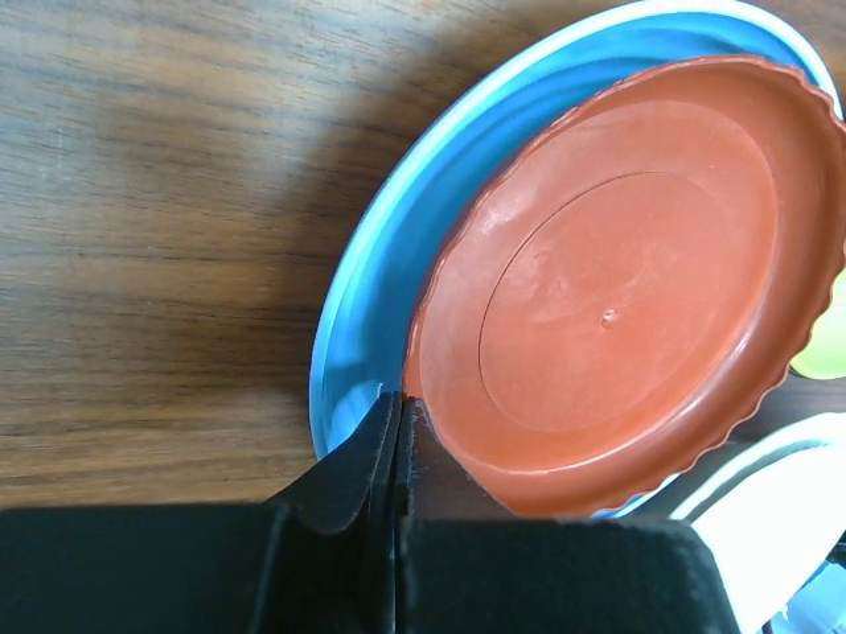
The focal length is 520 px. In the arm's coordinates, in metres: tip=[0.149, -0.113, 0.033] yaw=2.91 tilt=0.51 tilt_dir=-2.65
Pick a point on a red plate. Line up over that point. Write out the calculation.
Red plate: pixel (632, 284)
Spot straight below the gripper: (376, 362)
Offset right in the image ≈ 0.081 m
Offset up in the image ≈ 0.023 m
Image right, in the arm's axes = (cos(yaw), sin(yaw)) = (cos(2.91), sin(2.91)) = (-0.973, 0.230)
Image up, in the arm's axes = (-sin(yaw), cos(yaw)) = (-0.230, -0.973)
Move = offset right · image right + offset up · image up = 0.081 · (-0.973, 0.230) + 0.023 · (-0.230, -0.973) = (-0.084, -0.004) m
Goal = tip + move = (0.149, -0.113) + (-0.084, -0.004) = (0.065, -0.117) m
Length of the move = √((-0.084)² + (-0.004)²) = 0.084 m
Lined up before the move (within 0.02 m)? 0.084 ≥ 0.02, so no
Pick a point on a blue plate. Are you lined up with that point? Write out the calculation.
Blue plate: pixel (360, 342)
Spot straight below the gripper: (376, 362)
Offset right in the image ≈ -0.011 m
Offset up in the image ≈ 0.022 m
Image right, in the arm's axes = (cos(yaw), sin(yaw)) = (cos(2.91), sin(2.91)) = (-0.973, 0.230)
Image up, in the arm's axes = (-sin(yaw), cos(yaw)) = (-0.230, -0.973)
Move = offset right · image right + offset up · image up = -0.011 · (-0.973, 0.230) + 0.022 · (-0.230, -0.973) = (0.006, -0.024) m
Goal = tip + move = (0.149, -0.113) + (0.006, -0.024) = (0.155, -0.137) m
Length of the move = √(0.006² + (-0.024)²) = 0.025 m
Lined up (within 0.02 m)? 0.025 ≥ 0.02, so no
